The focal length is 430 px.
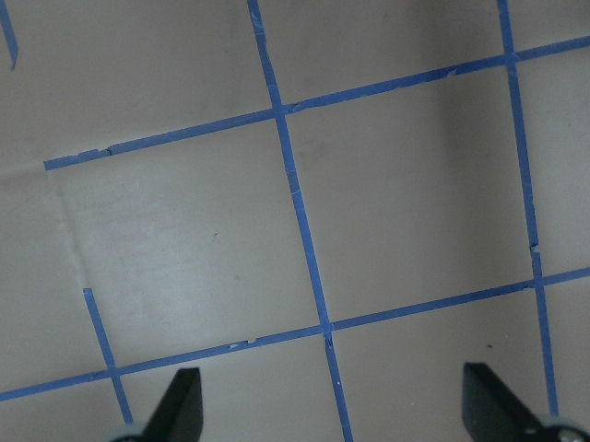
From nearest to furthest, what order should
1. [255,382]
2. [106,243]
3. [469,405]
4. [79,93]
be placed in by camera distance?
[469,405] < [79,93] < [106,243] < [255,382]

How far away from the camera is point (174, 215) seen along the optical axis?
451 millimetres

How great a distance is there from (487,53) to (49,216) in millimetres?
482

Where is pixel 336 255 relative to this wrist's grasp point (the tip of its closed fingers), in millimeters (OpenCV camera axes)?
(29, -20, 300)

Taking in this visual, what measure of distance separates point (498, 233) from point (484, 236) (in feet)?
0.049

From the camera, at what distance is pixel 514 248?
460 mm

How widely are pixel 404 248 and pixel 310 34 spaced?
24.0cm

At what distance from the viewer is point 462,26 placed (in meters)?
0.420

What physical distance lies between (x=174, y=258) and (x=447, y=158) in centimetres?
30.7

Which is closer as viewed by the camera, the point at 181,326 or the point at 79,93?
the point at 79,93

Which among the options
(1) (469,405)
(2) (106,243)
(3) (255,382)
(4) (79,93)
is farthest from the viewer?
(3) (255,382)

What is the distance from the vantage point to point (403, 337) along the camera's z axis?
477mm

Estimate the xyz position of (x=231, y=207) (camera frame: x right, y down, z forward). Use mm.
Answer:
(-72, -11, 450)

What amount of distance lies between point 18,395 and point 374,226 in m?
0.450

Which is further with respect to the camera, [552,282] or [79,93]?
[552,282]

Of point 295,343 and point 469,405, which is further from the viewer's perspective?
point 295,343

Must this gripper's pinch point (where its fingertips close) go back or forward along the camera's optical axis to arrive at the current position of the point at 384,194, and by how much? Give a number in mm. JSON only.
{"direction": "forward", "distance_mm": 289}

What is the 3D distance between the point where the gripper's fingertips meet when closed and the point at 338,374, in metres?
0.347

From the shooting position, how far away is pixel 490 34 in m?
0.421

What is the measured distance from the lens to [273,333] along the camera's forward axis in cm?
47.5

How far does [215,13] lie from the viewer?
16.37 inches

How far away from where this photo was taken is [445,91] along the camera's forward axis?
43.0cm

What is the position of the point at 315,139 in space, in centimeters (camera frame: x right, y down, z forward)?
(1.6, -8.1, 43.8)

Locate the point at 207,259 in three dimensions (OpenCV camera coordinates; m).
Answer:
(-0.100, 0.044, 0.460)

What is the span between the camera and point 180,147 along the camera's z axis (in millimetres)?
439

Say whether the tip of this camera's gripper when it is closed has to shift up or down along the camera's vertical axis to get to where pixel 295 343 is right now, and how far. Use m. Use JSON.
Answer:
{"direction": "down", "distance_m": 0.081}

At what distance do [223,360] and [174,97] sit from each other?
29.0cm
